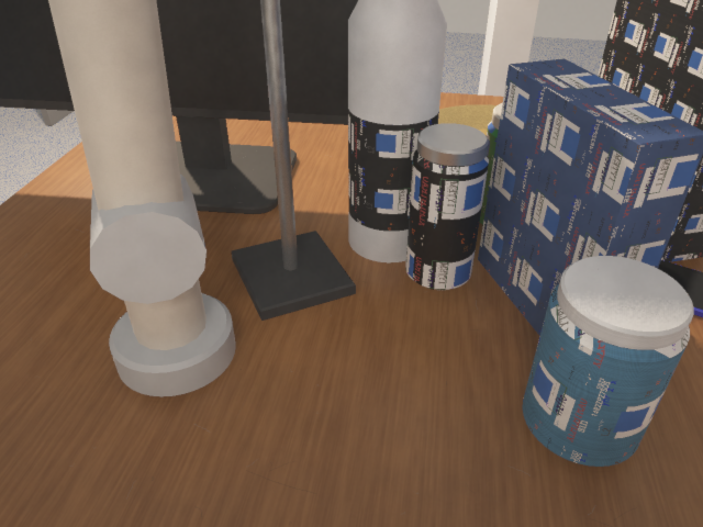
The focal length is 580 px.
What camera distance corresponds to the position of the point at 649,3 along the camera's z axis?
0.58m

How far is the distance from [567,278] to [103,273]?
30.9 centimetres

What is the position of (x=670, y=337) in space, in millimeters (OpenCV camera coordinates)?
(191, 44, 341)

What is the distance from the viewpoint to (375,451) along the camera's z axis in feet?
1.40

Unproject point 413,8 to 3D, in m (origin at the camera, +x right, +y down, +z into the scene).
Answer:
(0.051, -0.210, 0.475)

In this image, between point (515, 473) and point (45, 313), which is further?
point (45, 313)

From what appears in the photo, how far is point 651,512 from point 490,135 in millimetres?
382

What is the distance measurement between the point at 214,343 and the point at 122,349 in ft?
0.23

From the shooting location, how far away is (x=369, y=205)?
581 millimetres

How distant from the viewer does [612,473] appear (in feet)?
1.35

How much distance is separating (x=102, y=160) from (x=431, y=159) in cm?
26.1

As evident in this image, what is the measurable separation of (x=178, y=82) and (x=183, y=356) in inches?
14.80

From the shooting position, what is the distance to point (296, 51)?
651mm

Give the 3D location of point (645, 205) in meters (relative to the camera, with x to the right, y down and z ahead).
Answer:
(0.205, -0.040, 0.399)

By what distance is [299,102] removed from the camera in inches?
27.03

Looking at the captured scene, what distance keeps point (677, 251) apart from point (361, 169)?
0.35 meters

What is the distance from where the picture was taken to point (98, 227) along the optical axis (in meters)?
0.38

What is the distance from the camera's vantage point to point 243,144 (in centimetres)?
85.0

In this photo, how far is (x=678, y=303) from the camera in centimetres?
35.8
